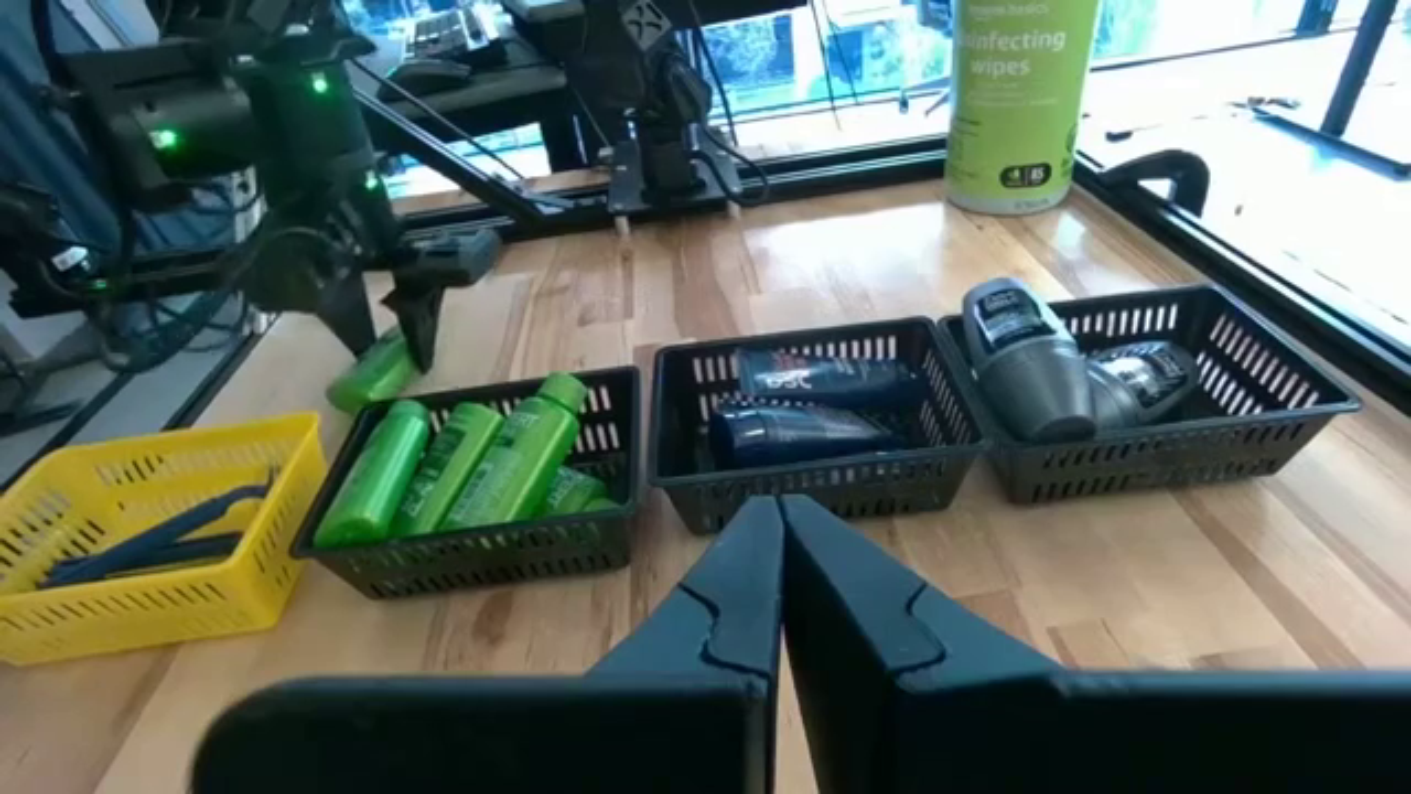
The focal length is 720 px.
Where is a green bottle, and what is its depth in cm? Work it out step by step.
Location: (384, 466)
Opposite edges: (353, 468), (402, 492)
Size in pixels = √((402 − 353)² + (492 − 468)²) = 55 px
Real size ≈ 2.6 cm
Distance from the camera = focal length × real size / size in pixels = 720 × 2.6 / 55 = 34.0 cm
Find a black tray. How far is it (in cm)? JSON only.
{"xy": [569, 543], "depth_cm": 32.0}
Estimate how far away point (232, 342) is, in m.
0.582
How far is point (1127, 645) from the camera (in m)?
0.283
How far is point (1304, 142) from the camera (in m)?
2.618
